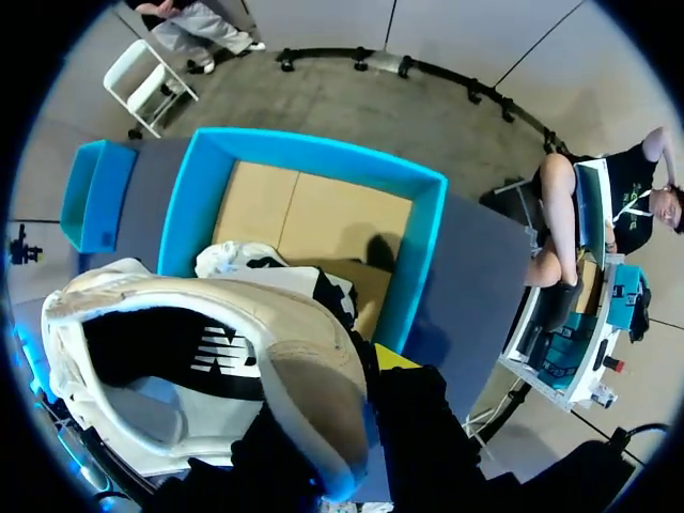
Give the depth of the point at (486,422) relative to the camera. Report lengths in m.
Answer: Close to 1.281 m.
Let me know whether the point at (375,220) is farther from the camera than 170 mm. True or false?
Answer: true
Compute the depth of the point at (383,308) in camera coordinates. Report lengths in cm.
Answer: 38.8 cm or so.
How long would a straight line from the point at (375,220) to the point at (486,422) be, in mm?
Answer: Looks like 1965 mm.
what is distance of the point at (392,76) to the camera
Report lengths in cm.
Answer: It's 111.2 cm away.
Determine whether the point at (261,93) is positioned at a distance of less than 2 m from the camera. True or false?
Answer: true
